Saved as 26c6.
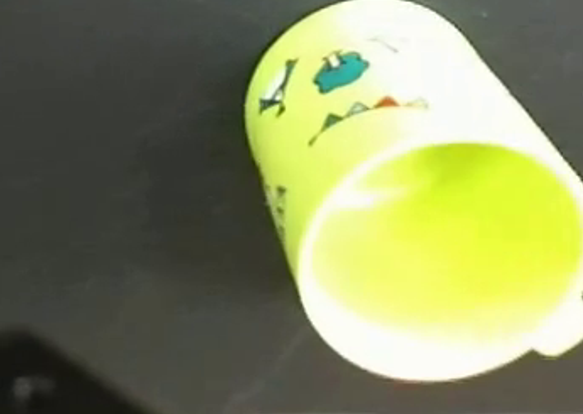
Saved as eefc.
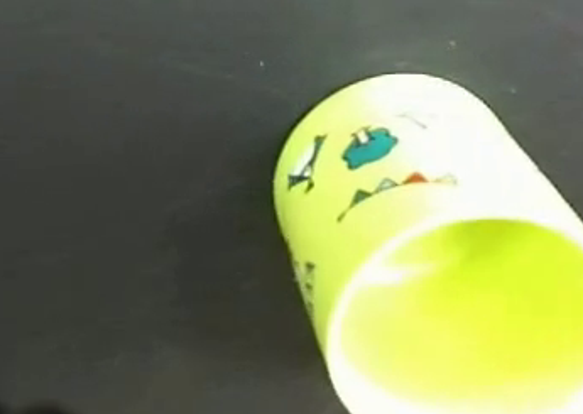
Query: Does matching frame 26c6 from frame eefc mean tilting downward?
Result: yes
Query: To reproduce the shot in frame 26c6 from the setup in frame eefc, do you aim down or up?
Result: down
